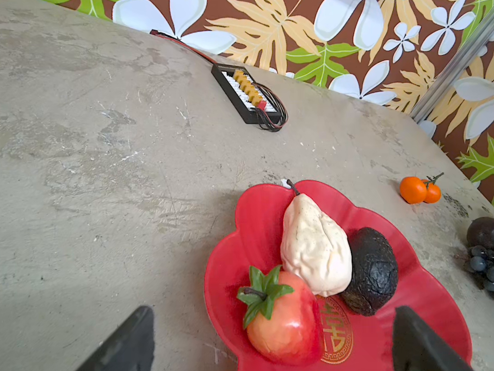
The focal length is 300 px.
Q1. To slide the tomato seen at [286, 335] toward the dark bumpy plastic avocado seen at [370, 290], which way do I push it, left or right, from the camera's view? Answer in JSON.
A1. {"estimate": "right"}

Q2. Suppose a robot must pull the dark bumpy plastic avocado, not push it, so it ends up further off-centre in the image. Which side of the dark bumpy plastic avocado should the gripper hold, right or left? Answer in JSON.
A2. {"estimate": "right"}

